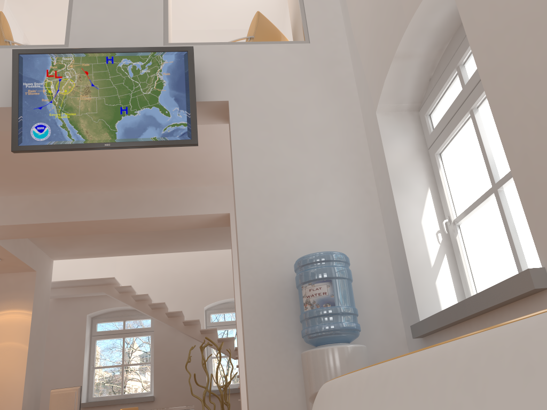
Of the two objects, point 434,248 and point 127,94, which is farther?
point 127,94

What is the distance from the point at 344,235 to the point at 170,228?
353 cm

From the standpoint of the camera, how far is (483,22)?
2.16m

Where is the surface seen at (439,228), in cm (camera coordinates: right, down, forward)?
(117, 17, 332)

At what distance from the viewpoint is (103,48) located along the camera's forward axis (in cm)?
374

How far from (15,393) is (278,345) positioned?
568 cm

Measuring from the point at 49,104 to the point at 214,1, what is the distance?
1.81 meters

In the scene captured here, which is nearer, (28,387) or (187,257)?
(28,387)

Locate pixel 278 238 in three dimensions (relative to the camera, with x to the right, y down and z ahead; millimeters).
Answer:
(38, 248, 3516)

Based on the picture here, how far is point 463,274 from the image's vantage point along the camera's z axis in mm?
3110

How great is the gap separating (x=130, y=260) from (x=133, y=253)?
1.41 metres

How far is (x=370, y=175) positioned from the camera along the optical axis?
379 centimetres

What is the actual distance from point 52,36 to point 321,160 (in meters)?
2.59

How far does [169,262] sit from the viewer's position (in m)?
9.91

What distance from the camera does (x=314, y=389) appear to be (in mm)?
2762

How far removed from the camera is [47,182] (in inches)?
229

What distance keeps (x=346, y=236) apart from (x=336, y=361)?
3.50 ft

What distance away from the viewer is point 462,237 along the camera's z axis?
10.4 feet

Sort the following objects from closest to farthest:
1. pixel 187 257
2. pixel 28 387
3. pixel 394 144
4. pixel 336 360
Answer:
1. pixel 336 360
2. pixel 394 144
3. pixel 28 387
4. pixel 187 257

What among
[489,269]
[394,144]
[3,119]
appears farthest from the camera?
[3,119]

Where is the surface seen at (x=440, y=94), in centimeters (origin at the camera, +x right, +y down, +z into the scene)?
(117, -78, 332)

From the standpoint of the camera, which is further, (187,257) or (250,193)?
(187,257)

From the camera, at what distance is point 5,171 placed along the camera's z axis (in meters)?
5.48
